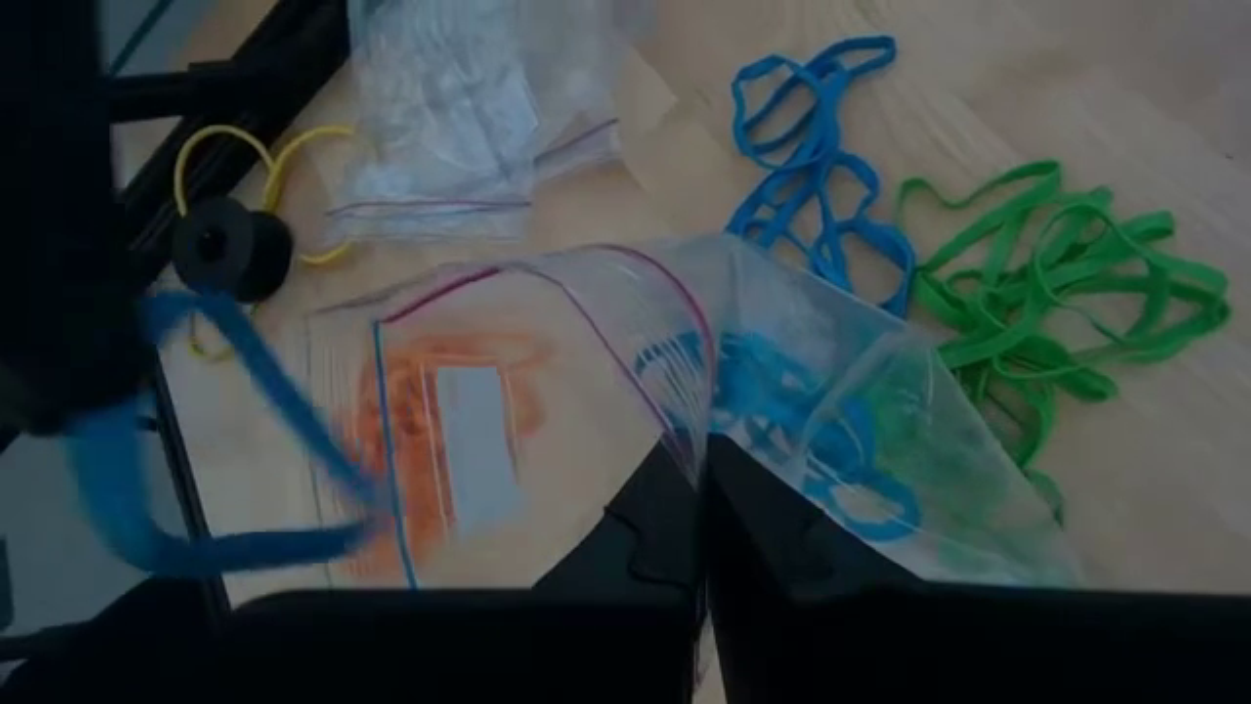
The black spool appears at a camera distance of 0.417 meters.
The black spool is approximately 0.077 meters in width.
